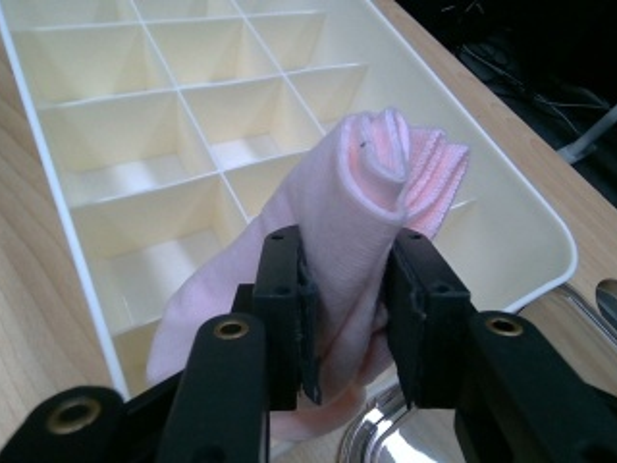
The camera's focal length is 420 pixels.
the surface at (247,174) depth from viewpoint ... 21 centimeters
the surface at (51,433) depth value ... 5 centimeters
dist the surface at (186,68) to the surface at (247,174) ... 11 centimeters
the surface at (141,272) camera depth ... 21 centimeters
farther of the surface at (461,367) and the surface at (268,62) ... The surface at (268,62)
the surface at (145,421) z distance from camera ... 6 centimeters
